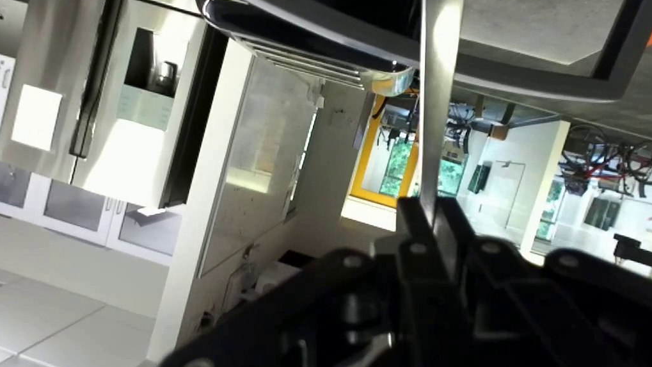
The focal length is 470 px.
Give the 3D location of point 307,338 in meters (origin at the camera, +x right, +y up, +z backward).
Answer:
(-0.004, -0.034, -0.103)

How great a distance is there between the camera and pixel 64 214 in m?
3.00

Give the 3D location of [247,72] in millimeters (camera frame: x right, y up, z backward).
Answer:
(-387, 550, -2319)

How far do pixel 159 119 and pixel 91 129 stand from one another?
365 mm

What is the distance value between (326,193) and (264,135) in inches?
78.05

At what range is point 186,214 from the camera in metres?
2.45

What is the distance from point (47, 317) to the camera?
303.7 cm

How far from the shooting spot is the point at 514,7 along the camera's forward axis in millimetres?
676

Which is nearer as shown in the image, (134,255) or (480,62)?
(480,62)

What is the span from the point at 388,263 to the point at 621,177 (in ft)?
20.57

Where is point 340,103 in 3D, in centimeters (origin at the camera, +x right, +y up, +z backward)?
(14.5, 81.5, -476.1)

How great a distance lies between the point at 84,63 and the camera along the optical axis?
237.4 centimetres

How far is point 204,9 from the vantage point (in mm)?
482

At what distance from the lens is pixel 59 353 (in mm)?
2711

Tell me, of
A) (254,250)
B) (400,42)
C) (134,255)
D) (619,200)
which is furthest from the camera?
(619,200)

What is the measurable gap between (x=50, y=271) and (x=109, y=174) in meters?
1.42

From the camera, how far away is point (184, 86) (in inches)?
91.56

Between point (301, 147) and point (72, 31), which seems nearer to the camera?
point (72, 31)

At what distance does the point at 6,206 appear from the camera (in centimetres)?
304.1

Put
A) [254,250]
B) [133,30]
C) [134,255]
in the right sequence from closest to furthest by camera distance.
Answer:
[133,30], [134,255], [254,250]

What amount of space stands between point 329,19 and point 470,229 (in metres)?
0.12

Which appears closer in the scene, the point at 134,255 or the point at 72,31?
the point at 72,31

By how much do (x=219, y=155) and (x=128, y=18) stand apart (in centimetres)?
81.2
